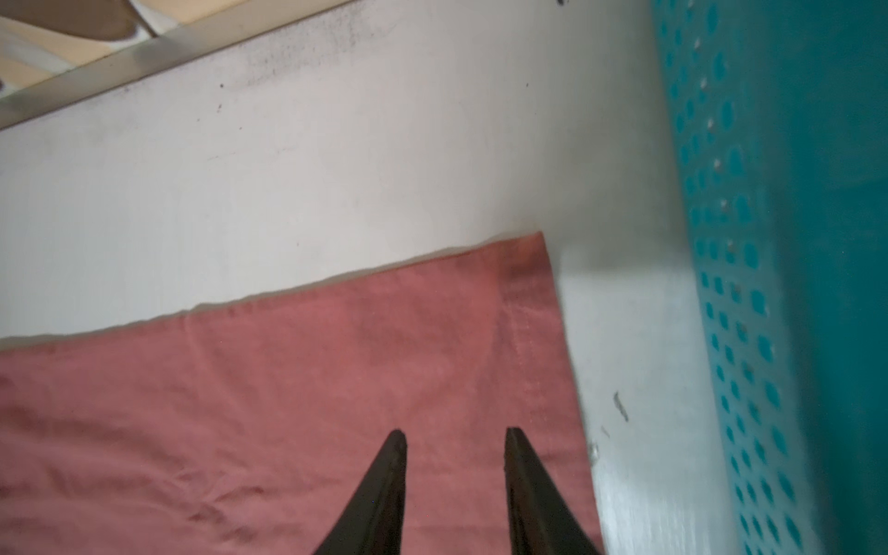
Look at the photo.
Under 7.7 centimetres from my fingertips to the pink cloth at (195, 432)? Answer in JSON. -> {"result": false}
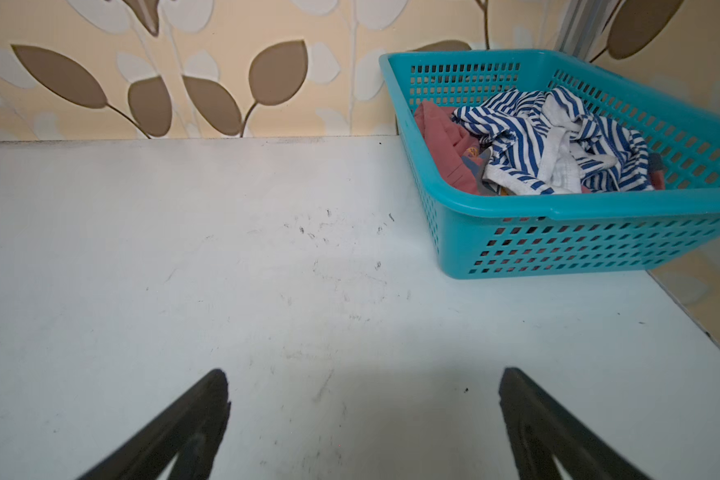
Under 30 centimetres from my fingertips to the teal basket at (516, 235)? Answer in JSON. -> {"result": true}
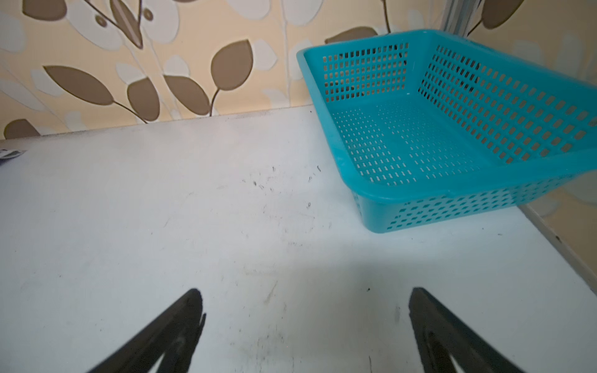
Under 89 centimetres from my fingertips to the teal basket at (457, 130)? Answer in JSON. -> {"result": true}
